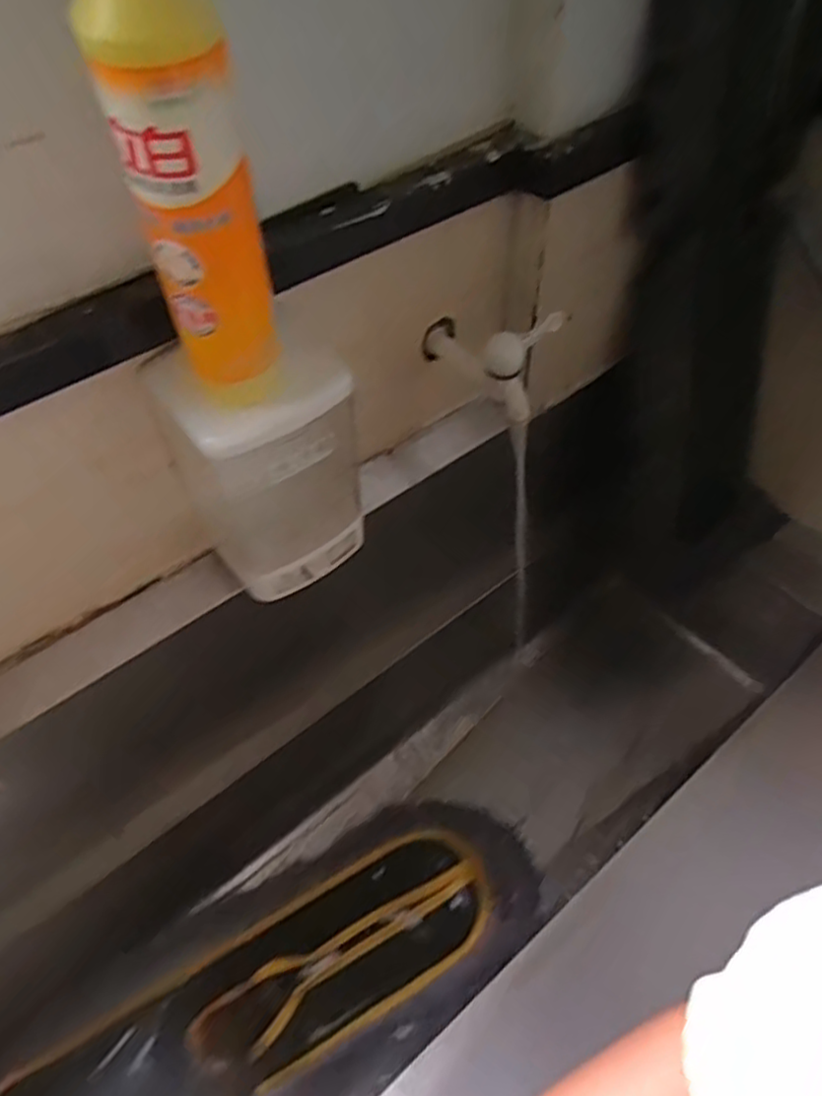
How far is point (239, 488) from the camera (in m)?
0.481
